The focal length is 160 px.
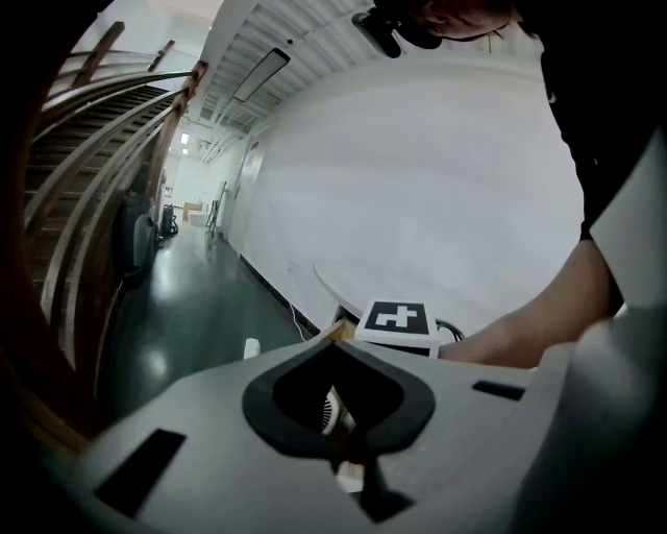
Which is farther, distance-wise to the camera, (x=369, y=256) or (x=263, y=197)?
(x=263, y=197)

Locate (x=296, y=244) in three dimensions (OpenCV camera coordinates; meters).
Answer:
(-0.296, -0.174, 1.303)

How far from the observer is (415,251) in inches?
28.38

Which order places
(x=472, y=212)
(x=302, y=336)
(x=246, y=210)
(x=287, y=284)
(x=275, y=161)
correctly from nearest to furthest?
(x=472, y=212), (x=302, y=336), (x=287, y=284), (x=275, y=161), (x=246, y=210)

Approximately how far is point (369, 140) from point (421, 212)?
631 mm

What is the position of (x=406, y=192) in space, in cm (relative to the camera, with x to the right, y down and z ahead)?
(40.1, -38.7, 74.7)

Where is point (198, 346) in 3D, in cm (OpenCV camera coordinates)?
(-82.9, 51.0, 74.2)

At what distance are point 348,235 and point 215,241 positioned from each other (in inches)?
106.35

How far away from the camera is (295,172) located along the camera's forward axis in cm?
135.2

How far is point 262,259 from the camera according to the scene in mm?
1689

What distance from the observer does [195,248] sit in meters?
1.974

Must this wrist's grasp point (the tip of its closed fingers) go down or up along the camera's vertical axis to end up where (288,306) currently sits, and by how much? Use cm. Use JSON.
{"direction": "down", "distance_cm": 32.3}

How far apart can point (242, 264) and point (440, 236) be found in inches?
86.47

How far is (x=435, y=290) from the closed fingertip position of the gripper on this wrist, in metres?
0.725

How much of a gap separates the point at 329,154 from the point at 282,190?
0.619m

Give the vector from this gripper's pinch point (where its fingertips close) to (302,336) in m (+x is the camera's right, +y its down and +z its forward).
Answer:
(-0.230, 0.497, 1.033)

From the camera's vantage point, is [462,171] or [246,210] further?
[246,210]

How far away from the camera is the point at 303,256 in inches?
48.85

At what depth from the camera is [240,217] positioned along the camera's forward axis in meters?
2.213

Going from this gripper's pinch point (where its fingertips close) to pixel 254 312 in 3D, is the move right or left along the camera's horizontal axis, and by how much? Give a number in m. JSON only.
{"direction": "left", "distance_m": 0.661}

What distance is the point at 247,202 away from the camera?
205.9 centimetres

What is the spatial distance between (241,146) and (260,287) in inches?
124.93

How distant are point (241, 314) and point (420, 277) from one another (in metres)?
1.298

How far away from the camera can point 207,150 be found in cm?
372.2

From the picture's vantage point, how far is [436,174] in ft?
2.122

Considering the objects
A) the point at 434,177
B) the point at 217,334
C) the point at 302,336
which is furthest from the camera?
the point at 302,336

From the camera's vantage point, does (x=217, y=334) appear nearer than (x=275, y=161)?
Yes
